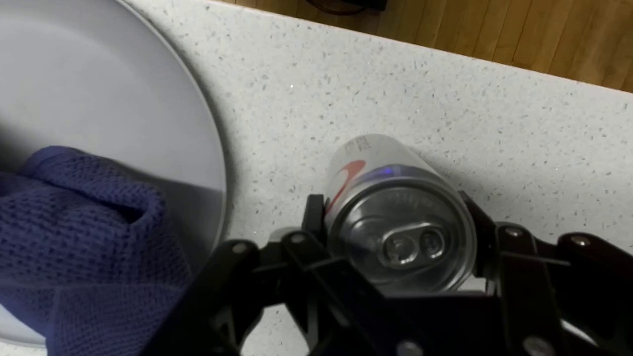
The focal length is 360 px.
Depth to the spot at pixel (x=139, y=253), please.
A: 21 inches B: 12 inches C: 7 inches D: 4 inches
-> C
Which one is more in the foreground, the spot at pixel (x=425, y=251) or the spot at pixel (x=23, y=74)?
A: the spot at pixel (x=23, y=74) B: the spot at pixel (x=425, y=251)
-> B
Distance of the spot at pixel (x=148, y=45) from the lens?
A: 9 inches B: 6 inches
-> A
